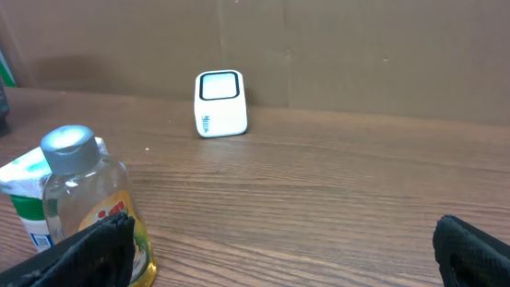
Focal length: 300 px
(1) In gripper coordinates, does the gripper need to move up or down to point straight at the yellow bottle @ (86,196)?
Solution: Down
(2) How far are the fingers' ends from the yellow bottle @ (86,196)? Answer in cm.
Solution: Approximately 19.2 cm
